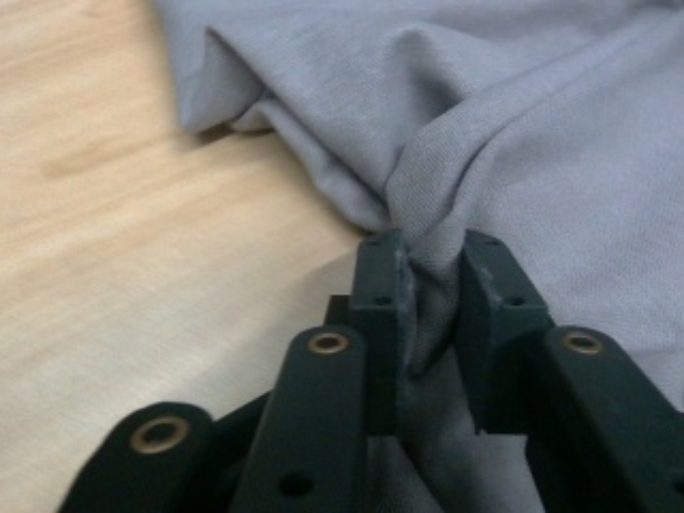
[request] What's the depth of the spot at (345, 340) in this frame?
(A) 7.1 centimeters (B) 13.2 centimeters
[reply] (A) 7.1 centimeters
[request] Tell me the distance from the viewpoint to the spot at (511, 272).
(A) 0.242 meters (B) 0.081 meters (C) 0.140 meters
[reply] (B) 0.081 meters
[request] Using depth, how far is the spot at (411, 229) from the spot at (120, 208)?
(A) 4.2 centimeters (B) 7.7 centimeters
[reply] (B) 7.7 centimeters
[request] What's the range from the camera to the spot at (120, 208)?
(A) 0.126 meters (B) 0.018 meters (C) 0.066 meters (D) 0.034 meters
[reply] (A) 0.126 meters
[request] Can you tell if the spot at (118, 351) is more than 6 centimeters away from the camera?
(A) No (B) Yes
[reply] (B) Yes
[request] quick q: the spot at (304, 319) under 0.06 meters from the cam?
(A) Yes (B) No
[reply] (B) No
